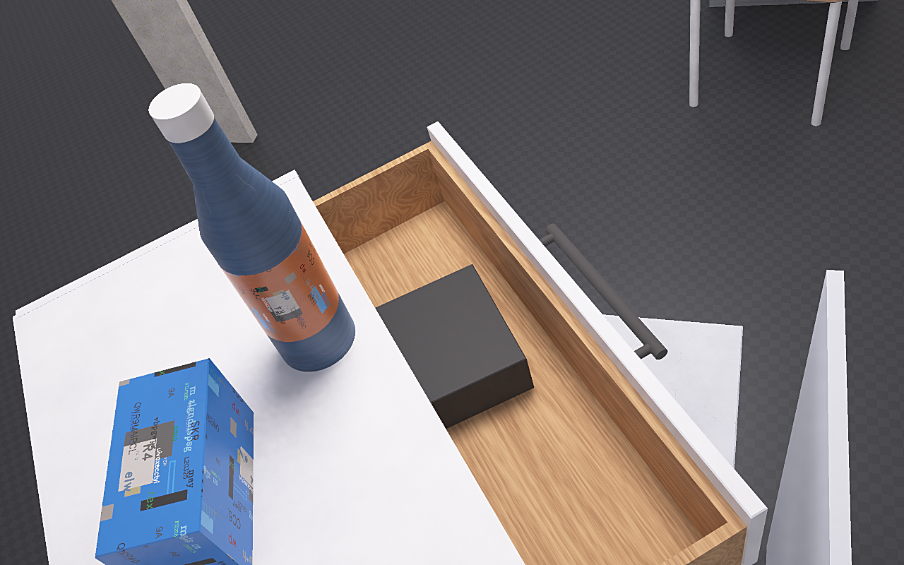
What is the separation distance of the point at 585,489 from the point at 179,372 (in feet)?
0.995

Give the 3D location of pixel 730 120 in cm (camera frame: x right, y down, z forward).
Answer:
(88.8, -51.7, 258.8)

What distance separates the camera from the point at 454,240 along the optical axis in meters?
0.791

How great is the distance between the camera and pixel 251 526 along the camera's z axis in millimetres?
530

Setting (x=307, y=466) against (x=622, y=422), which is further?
(x=622, y=422)

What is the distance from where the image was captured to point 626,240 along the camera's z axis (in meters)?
2.376

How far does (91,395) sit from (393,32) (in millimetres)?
2900

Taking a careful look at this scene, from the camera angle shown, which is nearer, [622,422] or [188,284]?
[622,422]

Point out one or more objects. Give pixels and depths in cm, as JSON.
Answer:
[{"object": "box", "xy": [179, 472], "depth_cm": 48.2}]

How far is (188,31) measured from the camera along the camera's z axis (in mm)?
2683

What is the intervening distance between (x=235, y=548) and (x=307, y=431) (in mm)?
99

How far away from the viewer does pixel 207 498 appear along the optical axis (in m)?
0.476

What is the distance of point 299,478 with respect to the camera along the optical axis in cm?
54.7

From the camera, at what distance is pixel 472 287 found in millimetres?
690

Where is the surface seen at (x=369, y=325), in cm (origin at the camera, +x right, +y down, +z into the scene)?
(-6.3, 3.2, 61.7)

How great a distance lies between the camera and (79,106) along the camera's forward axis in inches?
137.13

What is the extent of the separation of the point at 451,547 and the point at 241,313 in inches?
10.58

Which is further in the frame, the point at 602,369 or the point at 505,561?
the point at 602,369
